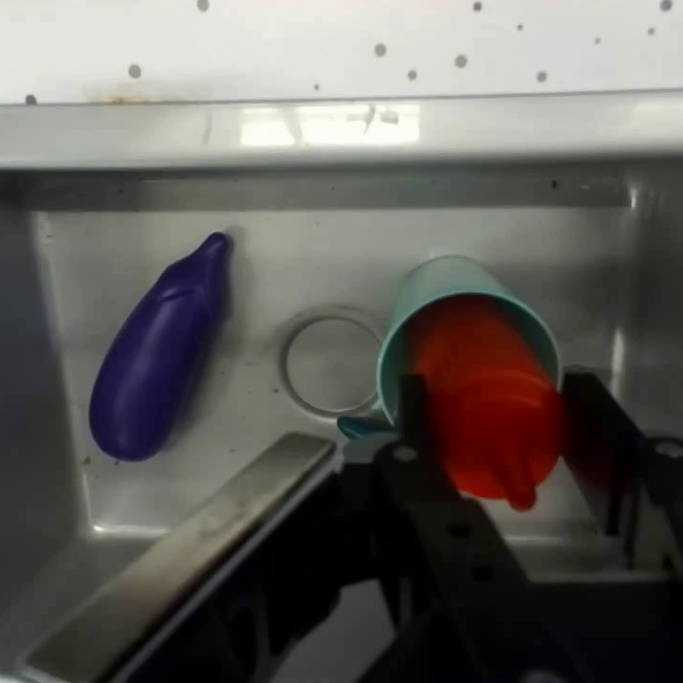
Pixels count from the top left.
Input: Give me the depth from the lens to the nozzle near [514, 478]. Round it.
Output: 15 centimetres
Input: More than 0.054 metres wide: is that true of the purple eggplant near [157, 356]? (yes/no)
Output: no
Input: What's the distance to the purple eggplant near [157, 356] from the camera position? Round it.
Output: 24 centimetres
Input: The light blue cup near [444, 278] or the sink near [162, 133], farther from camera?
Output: the light blue cup
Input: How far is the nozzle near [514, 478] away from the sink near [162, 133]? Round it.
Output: 12 centimetres
